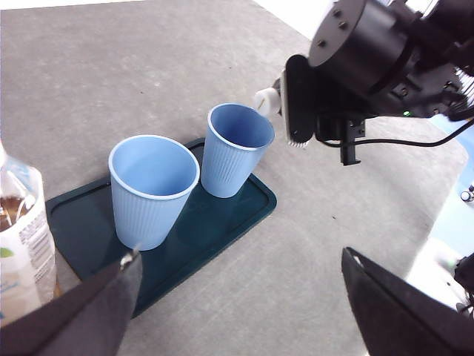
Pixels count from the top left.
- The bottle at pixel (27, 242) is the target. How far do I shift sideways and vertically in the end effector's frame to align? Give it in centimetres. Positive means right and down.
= -12.6, 3.3
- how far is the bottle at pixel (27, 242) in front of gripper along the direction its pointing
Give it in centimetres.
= 6.6
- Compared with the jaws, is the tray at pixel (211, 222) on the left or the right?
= left
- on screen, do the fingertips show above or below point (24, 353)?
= above
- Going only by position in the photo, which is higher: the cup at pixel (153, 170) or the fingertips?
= the cup at pixel (153, 170)
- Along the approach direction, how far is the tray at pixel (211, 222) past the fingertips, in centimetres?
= 28.0
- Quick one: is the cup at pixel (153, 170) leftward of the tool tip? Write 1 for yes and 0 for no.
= 1
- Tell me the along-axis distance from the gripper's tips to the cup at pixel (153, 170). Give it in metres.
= 0.240
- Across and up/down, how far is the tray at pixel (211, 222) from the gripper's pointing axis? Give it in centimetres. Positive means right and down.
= -4.1, 13.3
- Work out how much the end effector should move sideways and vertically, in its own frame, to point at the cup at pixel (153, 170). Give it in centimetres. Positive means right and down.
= -9.8, 4.9
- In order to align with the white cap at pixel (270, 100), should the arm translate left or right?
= right
